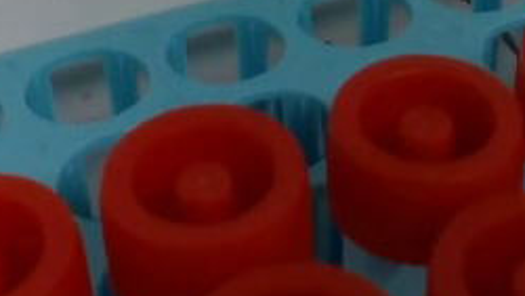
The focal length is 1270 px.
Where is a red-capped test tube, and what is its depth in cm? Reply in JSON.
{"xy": [206, 194], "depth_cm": 16.9}
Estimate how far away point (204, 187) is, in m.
0.170
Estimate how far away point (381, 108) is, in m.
0.188
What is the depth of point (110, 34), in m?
0.296
